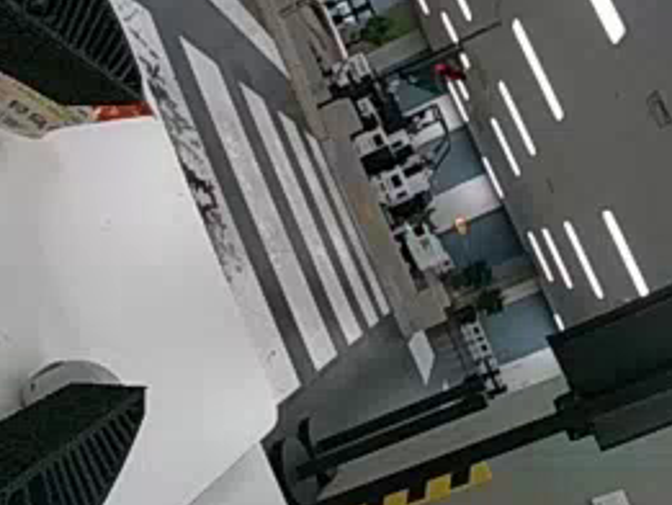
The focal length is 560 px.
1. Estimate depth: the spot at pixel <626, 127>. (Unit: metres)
4.558 metres.
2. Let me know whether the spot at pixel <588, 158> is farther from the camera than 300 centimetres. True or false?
True.
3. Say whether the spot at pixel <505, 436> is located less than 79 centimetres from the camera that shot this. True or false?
False.
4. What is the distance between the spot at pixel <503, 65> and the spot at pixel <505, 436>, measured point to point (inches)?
~290.8 inches
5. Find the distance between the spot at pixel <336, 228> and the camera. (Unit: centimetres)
Looks like 554.6 centimetres.
